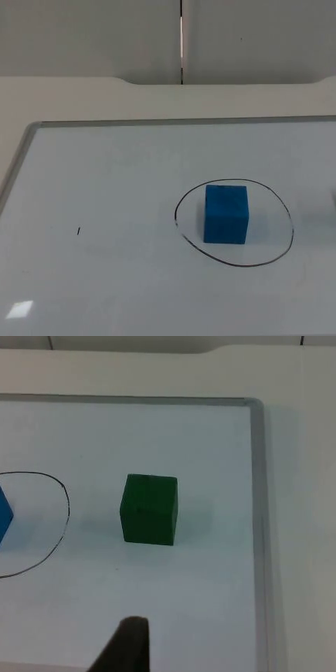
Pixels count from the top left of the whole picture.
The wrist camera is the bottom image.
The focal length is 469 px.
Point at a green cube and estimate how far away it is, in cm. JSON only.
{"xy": [148, 509], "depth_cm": 43.2}
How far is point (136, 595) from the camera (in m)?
0.435
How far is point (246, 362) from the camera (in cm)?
68.1
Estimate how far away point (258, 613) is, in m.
0.418
